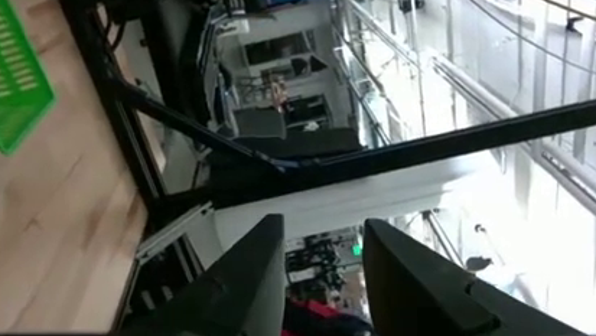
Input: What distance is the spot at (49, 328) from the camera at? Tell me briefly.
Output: Somewhere near 20.2 inches.
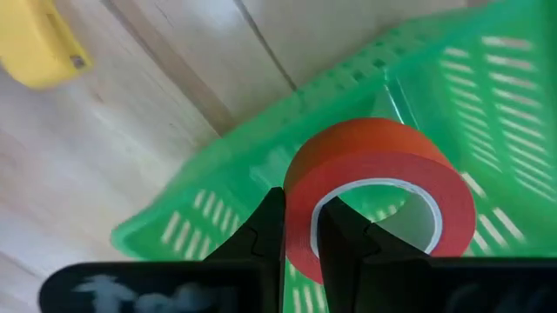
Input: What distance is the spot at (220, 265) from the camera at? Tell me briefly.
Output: Somewhere near 1.4 inches.
